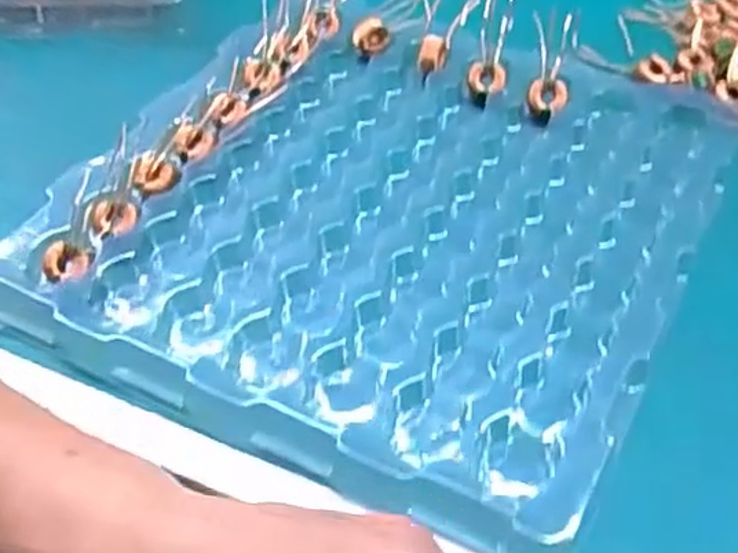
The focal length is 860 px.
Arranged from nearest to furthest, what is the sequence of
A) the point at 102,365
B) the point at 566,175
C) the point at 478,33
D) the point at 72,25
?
the point at 102,365 → the point at 566,175 → the point at 478,33 → the point at 72,25

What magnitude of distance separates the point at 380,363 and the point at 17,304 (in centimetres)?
16.2

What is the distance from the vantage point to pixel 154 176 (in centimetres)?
42.8

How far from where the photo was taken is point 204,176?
1.431 feet

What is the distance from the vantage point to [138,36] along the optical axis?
1.755 ft

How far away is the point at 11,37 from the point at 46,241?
0.703 feet

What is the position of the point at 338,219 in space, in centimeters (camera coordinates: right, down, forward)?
(-1.5, -2.7, 41.2)

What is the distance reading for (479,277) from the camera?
37.7cm

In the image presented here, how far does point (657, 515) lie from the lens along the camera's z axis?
0.316 meters

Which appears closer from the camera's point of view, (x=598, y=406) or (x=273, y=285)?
(x=598, y=406)

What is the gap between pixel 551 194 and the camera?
17.22 inches

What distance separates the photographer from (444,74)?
0.486 m

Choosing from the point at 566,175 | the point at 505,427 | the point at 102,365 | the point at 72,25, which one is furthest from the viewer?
the point at 72,25

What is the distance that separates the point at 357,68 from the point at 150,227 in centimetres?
17.6

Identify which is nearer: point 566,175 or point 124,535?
point 124,535

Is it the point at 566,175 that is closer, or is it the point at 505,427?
the point at 505,427

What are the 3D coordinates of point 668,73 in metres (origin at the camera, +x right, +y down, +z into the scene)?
(0.169, -0.114, 0.483)

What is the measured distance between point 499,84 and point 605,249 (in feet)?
0.413

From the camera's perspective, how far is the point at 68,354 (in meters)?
0.372

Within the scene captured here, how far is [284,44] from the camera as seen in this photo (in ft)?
1.622

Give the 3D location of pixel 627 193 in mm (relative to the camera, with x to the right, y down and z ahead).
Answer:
(127, -41, 421)

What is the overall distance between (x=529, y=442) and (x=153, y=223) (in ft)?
0.665

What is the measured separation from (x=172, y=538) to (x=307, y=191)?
0.235m
